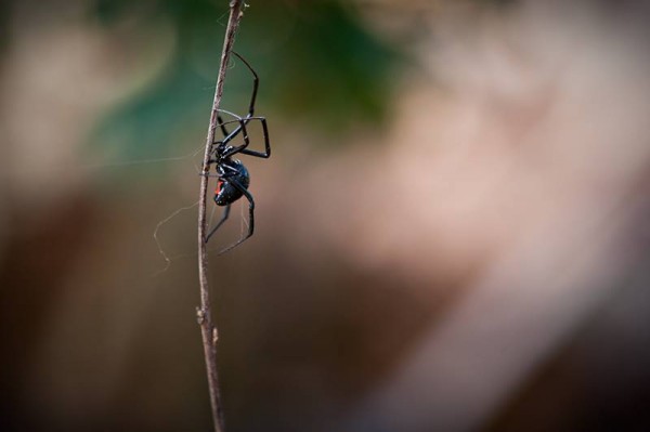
camera range to the spider at column 232, row 166: 18.9 centimeters.
camera range to the spot at pixel column 325, row 50: 19.9 centimeters.
measured distance the spider at column 232, row 166 to the spot at pixel column 382, row 18: 4.9 centimeters.
depth to the spot at pixel column 406, row 61: 20.2 centimeters.
the spot at pixel column 334, row 38 observed depth: 19.9 centimeters.
the spot at pixel column 382, row 18 camera distance: 20.4 centimeters.
